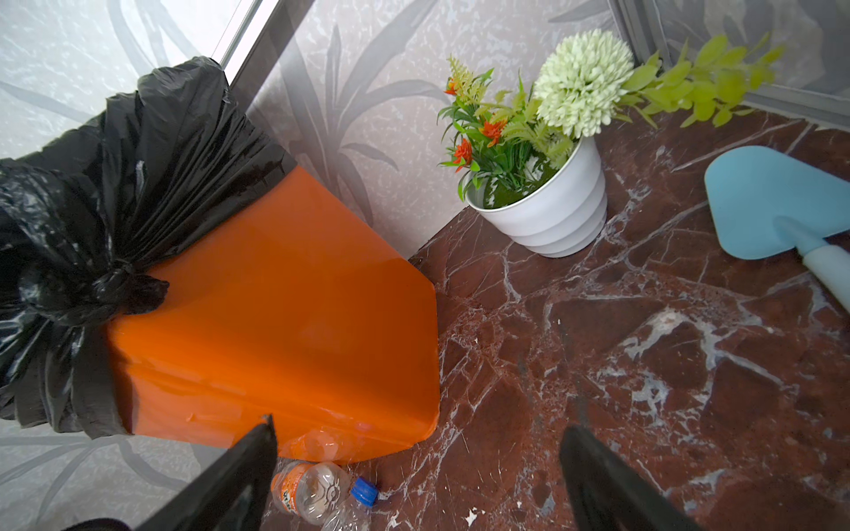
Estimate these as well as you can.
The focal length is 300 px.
from the fingertips, is the bin near (276, 322) under 11 centimetres away
Yes or no? No
Relative to my fingertips, how far to the side is the orange-label bottle near (308, 489)? No need to be exact. Left 13 centimetres
How far forward must the end effector still travel before its fingertips come level with the orange-label bottle near (308, 489)? No need to be exact. 16 centimetres
Should the gripper go up or down in the onboard camera view so it's aimed squarely at the orange-label bottle near (308, 489)? Down
